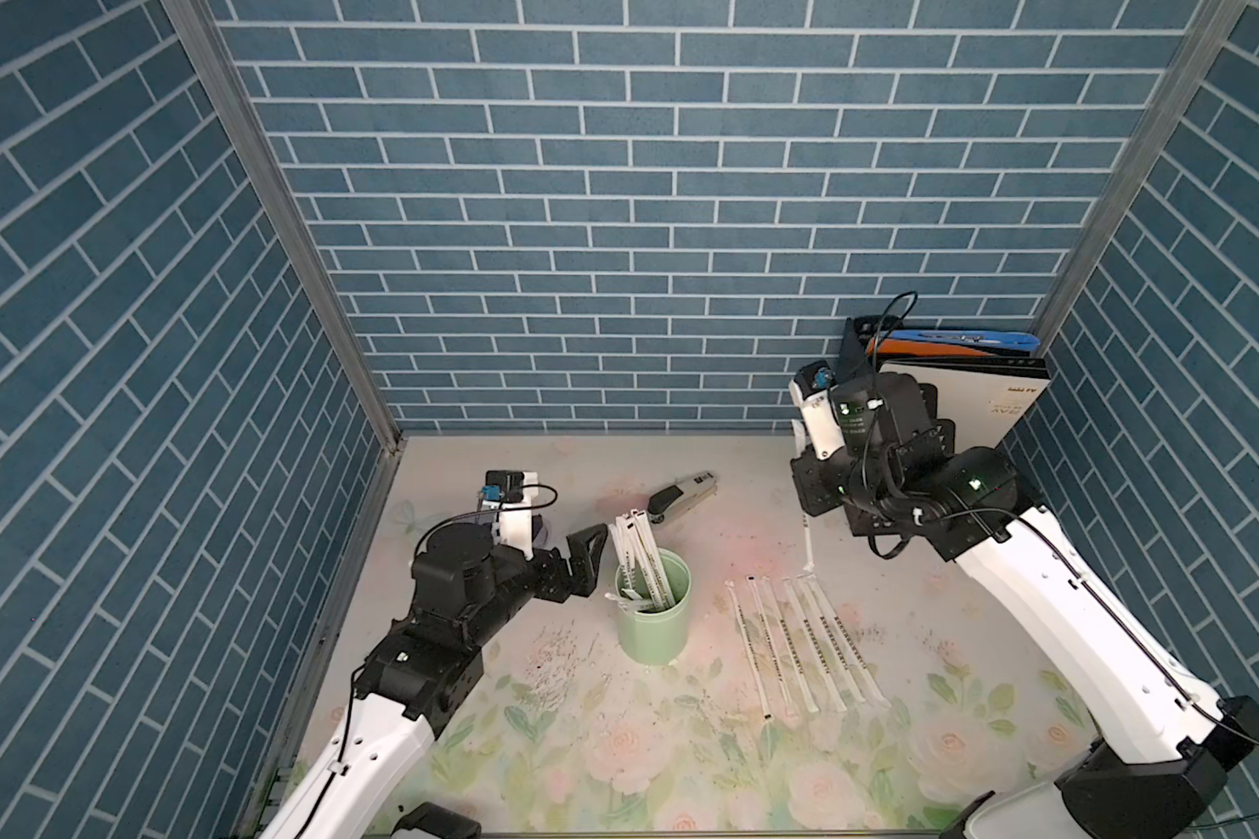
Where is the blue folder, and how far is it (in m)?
(988, 340), 0.969 m
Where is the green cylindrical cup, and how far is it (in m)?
(657, 636), 0.874 m
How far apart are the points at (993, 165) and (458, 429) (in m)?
1.020
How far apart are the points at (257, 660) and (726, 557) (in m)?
0.709
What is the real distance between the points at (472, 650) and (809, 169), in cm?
77.1
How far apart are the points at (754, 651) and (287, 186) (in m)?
0.959
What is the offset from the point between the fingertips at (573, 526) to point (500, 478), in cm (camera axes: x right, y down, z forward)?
-5.4, -5.5, -12.4
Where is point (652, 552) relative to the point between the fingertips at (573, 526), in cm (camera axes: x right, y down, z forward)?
9.1, 4.3, 12.8
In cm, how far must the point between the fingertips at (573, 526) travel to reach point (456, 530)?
19.4
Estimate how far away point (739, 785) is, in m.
0.828
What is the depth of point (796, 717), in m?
0.886
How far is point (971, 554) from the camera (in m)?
0.473
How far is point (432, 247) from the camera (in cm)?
97.2
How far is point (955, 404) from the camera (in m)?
0.945
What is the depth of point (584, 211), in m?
0.927
